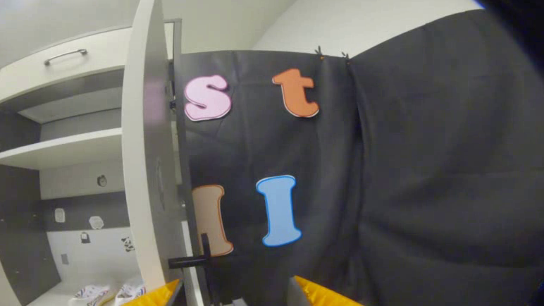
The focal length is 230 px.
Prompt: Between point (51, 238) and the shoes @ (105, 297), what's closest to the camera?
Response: shoes @ (105, 297)

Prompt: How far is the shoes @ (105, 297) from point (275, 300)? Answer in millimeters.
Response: 649

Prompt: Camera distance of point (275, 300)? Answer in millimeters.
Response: 726

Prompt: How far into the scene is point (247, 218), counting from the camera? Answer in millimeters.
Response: 782

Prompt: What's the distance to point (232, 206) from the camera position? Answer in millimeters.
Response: 780

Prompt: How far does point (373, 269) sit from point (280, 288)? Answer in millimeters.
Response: 385

